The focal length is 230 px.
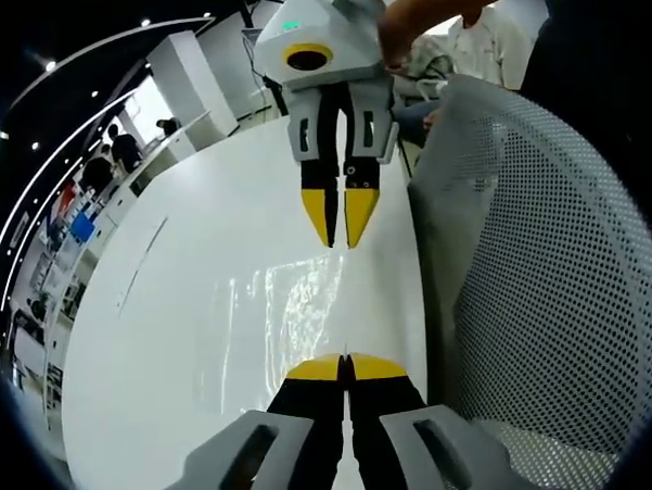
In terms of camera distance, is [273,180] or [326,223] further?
[273,180]

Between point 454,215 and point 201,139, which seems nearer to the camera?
point 454,215

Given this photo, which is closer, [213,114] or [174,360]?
[174,360]

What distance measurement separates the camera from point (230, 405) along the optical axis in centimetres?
17.9

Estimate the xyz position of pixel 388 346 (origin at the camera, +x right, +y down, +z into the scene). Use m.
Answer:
(0.053, 0.087, 0.180)

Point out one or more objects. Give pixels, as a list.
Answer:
- white table (150,346)
- clear resealable bag (296,302)

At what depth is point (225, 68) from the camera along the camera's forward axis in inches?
133.56

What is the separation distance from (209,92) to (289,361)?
4.77m

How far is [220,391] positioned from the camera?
0.629 feet

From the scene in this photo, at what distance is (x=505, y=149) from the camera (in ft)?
0.40

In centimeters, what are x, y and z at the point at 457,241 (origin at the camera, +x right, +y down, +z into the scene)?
(11.9, -0.3, 18.5)

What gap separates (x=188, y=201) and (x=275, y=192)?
0.30 meters

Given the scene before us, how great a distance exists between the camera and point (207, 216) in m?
0.42

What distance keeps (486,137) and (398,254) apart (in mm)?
148

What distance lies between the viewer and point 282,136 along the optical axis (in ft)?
1.86

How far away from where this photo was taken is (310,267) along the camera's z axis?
26.0 cm

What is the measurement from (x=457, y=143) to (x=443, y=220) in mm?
81

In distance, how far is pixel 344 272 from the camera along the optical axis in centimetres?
24.3
